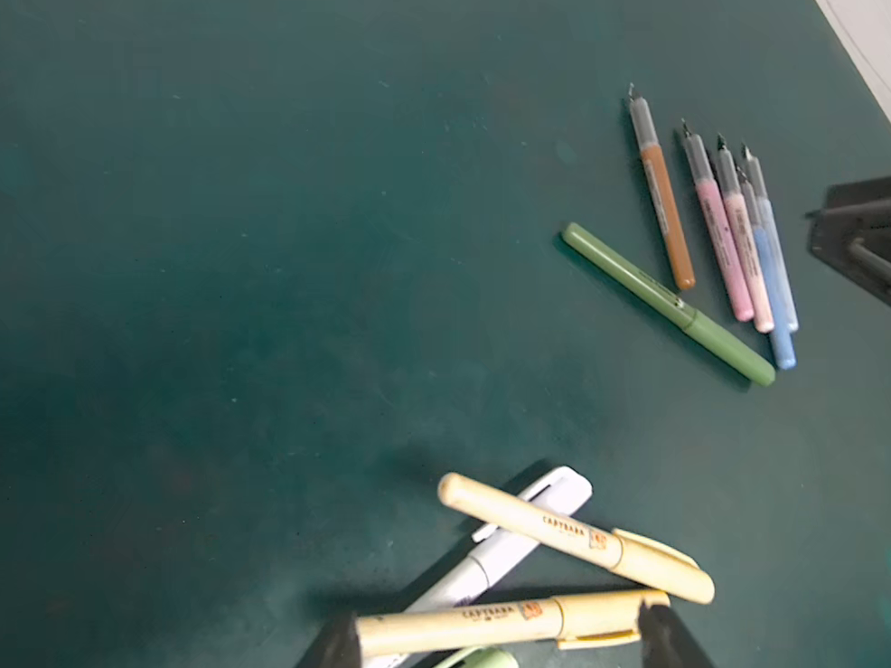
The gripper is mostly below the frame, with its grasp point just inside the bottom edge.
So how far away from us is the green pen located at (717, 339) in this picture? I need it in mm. Its depth is about 317 mm.
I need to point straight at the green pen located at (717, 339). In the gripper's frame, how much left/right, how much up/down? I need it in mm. The gripper should go 118 mm right and 71 mm down.
